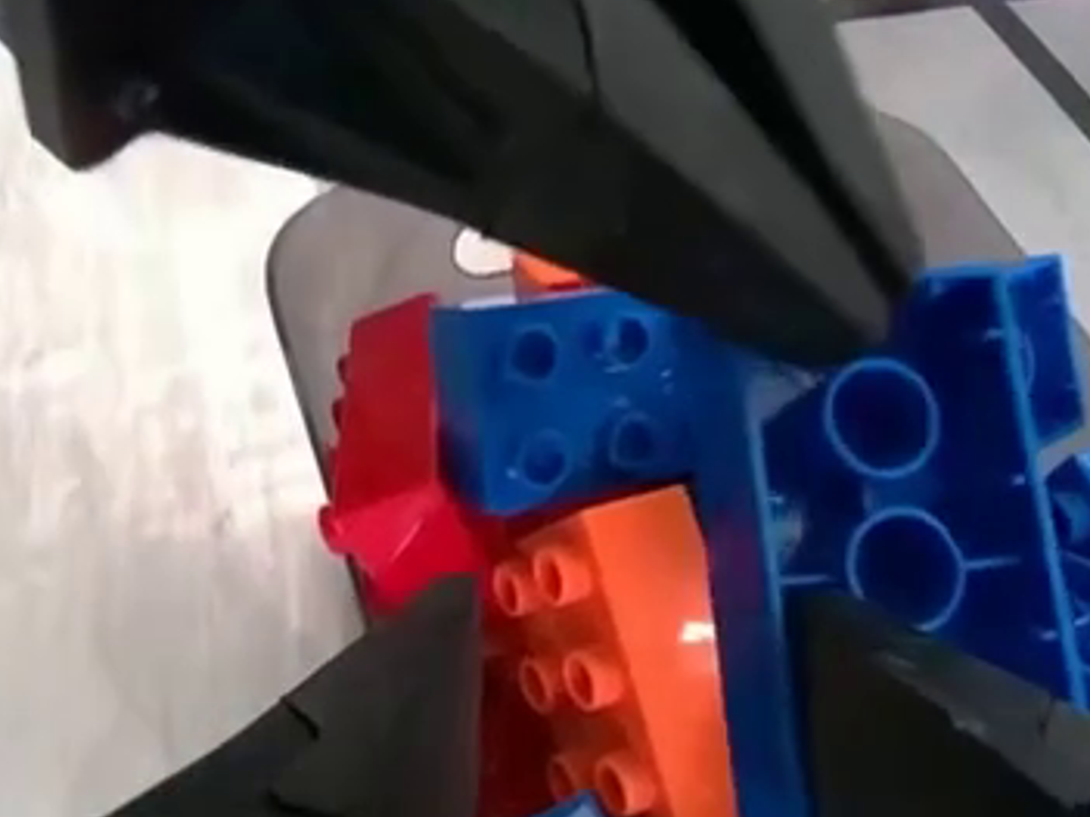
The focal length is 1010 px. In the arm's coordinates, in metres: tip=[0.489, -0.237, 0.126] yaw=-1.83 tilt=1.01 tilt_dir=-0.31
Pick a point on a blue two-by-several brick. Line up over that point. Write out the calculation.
Blue two-by-several brick: at (871, 492)
Going straight down, the gripper lands at: (569, 782)
Gap right in the picture: about 0.028 m
Gap up in the picture: about 0.013 m
Picture right, in the arm's axes = (cos(yaw), sin(yaw)) = (cos(-1.83), sin(-1.83)) = (-0.256, -0.967)
Picture up, in the arm's axes = (-sin(yaw), cos(yaw)) = (0.967, -0.256)
Move = gap right * picture right + gap up * picture up = 0.028 * (-0.256, -0.967) + 0.013 * (0.967, -0.256) = (0.005, -0.030) m
Target = tip + move = (0.489, -0.237) + (0.005, -0.030) = (0.494, -0.267) m
Distance to move = sqrt(0.005^2 + (-0.030)^2) = 0.030 m
Already lined up (within 0.02 m)? 0.030 >= 0.02, so no
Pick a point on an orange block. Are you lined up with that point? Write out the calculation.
Orange block: at (600, 582)
Going straight down, the gripper lands at: (569, 782)
Gap right in the picture: about 0.003 m
Gap up in the picture: about 0.024 m
Picture right, in the arm's axes = (cos(yaw), sin(yaw)) = (cos(-1.83), sin(-1.83)) = (-0.256, -0.967)
Picture up, in the arm's axes = (-sin(yaw), cos(yaw)) = (0.967, -0.256)
Move = gap right * picture right + gap up * picture up = 0.003 * (-0.256, -0.967) + 0.024 * (0.967, -0.256) = (0.022, -0.009) m
Target = tip + move = (0.489, -0.237) + (0.022, -0.009) = (0.511, -0.246) m
Distance to move = sqrt(0.022^2 + (-0.009)^2) = 0.024 m
Lined up (within 0.02 m)? 0.024 >= 0.02, so no
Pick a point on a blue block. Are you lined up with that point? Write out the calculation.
Blue block: at (560, 365)
Going straight down, the gripper lands at: (569, 782)
Gap right in the picture: about -0.003 m
Gap up in the picture: about 0.052 m
Picture right, in the arm's axes = (cos(yaw), sin(yaw)) = (cos(-1.83), sin(-1.83)) = (-0.256, -0.967)
Picture up, in the arm's axes = (-sin(yaw), cos(yaw)) = (0.967, -0.256)
Move = gap right * picture right + gap up * picture up = -0.003 * (-0.256, -0.967) + 0.052 * (0.967, -0.256) = (0.051, -0.010) m
Target = tip + move = (0.489, -0.237) + (0.051, -0.010) = (0.540, -0.247) m
Distance to move = sqrt(0.051^2 + (-0.010)^2) = 0.052 m
Lined up (within 0.02 m)? 0.052 >= 0.02, so no
